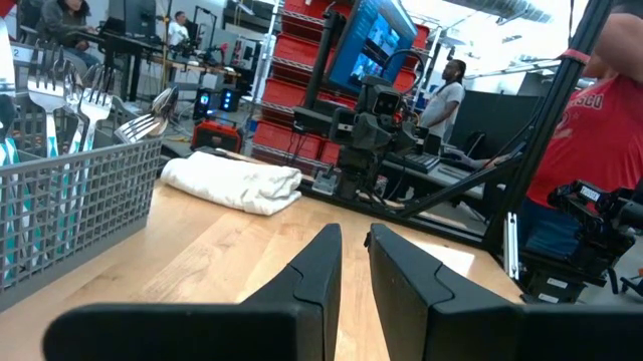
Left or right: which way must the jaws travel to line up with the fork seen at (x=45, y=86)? left
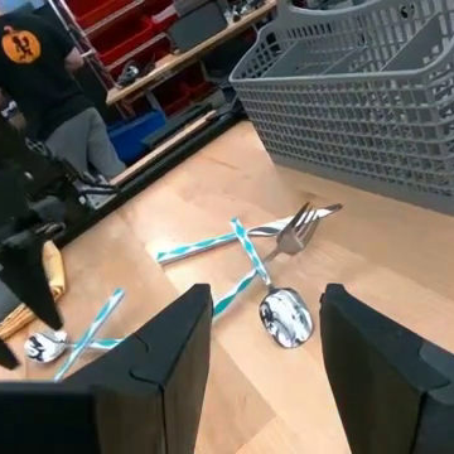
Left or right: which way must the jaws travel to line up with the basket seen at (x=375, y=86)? right
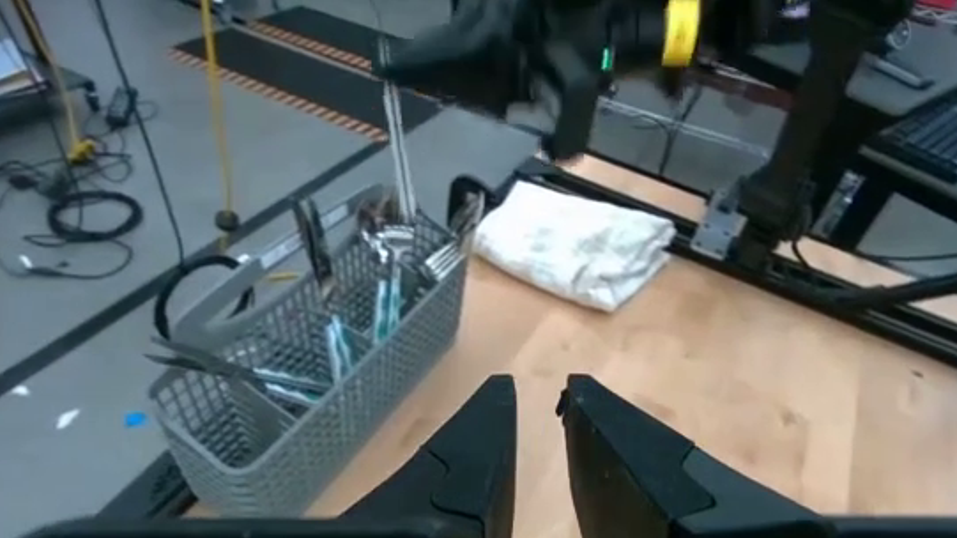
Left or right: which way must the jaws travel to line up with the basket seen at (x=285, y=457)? left
